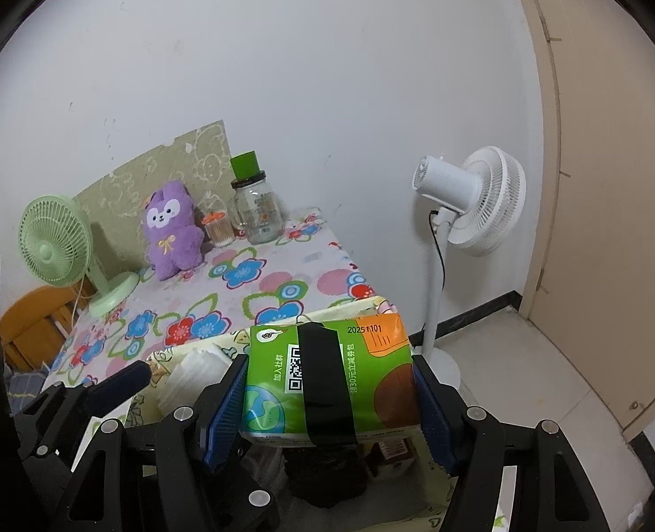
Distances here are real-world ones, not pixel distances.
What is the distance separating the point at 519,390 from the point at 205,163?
4.223 ft

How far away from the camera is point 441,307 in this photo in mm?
1006

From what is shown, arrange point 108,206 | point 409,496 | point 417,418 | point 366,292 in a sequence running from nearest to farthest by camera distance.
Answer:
1. point 417,418
2. point 409,496
3. point 366,292
4. point 108,206

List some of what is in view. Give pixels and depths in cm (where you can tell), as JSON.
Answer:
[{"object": "beige door", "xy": [618, 208]}, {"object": "green tissue pack", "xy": [328, 380], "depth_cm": 9.9}, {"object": "white standing fan", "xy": [469, 204], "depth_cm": 56.7}]

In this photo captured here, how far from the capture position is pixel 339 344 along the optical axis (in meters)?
0.112

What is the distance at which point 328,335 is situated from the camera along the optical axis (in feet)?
0.379

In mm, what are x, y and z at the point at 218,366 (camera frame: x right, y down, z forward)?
(-74, 66, 163)

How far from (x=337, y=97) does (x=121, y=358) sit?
0.702 meters

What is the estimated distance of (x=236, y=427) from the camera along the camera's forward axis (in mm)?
83

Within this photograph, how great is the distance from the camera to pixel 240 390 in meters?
0.092

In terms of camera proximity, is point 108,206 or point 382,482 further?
point 108,206

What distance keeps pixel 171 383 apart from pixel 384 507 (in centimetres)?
17.3

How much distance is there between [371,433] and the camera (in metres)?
0.084

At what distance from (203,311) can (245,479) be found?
0.362m

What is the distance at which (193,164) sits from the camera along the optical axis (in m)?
0.564

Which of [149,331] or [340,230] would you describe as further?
[340,230]

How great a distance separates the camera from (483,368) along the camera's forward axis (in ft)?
3.025

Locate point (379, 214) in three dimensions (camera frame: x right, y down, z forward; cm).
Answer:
(14.5, -14.4, 74.4)
